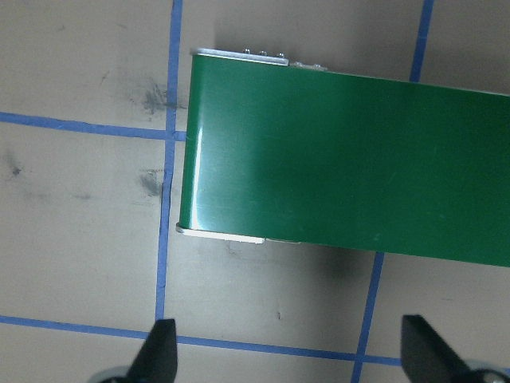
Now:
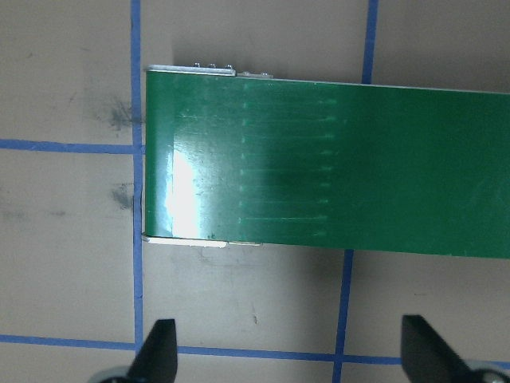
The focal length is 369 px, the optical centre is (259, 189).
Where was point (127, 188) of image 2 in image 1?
[156, 175]
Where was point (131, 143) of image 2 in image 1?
[164, 128]
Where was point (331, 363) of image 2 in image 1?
[352, 362]
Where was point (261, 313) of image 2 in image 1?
[286, 309]
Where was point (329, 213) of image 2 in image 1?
[373, 215]
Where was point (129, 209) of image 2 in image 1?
[157, 196]
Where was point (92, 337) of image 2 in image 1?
[110, 324]
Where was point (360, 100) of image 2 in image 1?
[416, 100]
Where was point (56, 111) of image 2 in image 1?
[86, 89]
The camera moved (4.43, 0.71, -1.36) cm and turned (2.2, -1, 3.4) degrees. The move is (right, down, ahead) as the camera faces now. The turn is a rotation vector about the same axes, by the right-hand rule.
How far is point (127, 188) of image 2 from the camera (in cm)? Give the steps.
In image 1: (156, 175)
Lens distortion: small
With the camera's turn undone = (156, 175) rotated by (-2.2, 1, -3.4) degrees = (163, 195)
Parallax in x = 163 - 127 = 36 px
Pixels from centre = 163 - 259 = -96 px
Depth = (focal length * move right - pixels from centre * move ahead) / parallax = (369 * 4.43 - (-96) * (-1.36)) / 36 = (1634.67 - 130.56) / 36 = 1504.11 / 36 = 41.8 cm
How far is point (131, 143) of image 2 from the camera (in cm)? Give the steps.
In image 1: (164, 128)
Lens distortion: small
With the camera's turn undone = (164, 128) rotated by (-2.2, 1, -3.4) degrees = (168, 148)
Parallax in x = 168 - 131 = 37 px
Pixels from centre = 168 - 259 = -91 px
Depth = (focal length * move right - pixels from centre * move ahead) / parallax = (369 * 4.43 - (-91) * (-1.36)) / 37 = (1634.67 - 123.76) / 37 = 1510.91 / 37 = 40.8 cm
